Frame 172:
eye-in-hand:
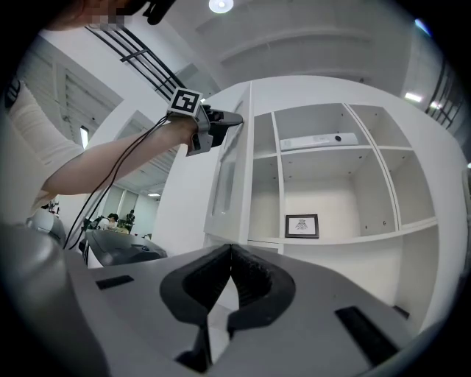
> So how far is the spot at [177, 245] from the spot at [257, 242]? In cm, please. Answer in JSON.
{"answer_cm": 74.9}
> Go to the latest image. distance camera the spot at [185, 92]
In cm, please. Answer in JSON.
{"answer_cm": 19.2}
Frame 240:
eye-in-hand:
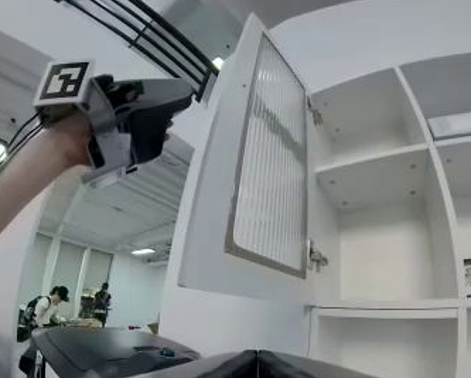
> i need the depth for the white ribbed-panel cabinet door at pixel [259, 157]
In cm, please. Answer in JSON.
{"answer_cm": 34.2}
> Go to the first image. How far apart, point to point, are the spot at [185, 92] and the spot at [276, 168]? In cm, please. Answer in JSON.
{"answer_cm": 45.2}
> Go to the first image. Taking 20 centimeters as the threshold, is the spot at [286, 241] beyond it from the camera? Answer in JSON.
{"answer": true}
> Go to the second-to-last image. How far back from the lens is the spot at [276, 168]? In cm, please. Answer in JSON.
{"answer_cm": 49.6}
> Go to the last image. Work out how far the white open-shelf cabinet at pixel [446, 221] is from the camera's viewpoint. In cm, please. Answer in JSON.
{"answer_cm": 27.8}
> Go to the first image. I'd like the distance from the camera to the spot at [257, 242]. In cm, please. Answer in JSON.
{"answer_cm": 32.9}
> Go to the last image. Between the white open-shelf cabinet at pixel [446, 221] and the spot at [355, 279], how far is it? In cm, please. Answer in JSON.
{"answer_cm": 32.0}
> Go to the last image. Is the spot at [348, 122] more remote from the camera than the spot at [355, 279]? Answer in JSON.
{"answer": true}
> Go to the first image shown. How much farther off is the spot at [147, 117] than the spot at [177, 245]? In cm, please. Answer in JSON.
{"answer_cm": 25.1}
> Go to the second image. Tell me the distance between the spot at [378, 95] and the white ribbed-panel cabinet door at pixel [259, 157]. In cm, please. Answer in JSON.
{"answer_cm": 55.4}
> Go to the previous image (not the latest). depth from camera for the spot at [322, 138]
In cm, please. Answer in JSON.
{"answer_cm": 34.4}
